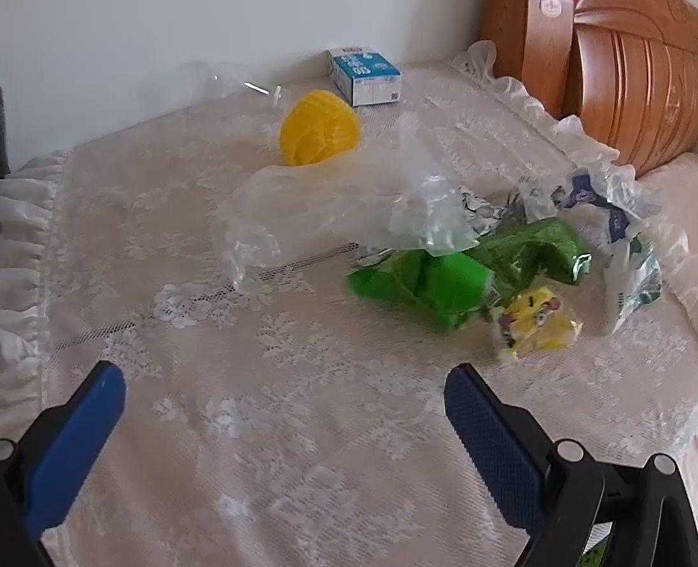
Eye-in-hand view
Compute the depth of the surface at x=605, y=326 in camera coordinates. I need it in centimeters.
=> 29.2 centimeters
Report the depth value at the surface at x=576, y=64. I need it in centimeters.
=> 50.6 centimeters
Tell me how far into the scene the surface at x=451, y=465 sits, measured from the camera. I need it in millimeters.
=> 227 millimeters
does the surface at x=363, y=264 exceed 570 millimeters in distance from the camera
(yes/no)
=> no
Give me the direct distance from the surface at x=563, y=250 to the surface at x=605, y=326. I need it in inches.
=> 3.7 inches
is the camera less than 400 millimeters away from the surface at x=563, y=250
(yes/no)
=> yes
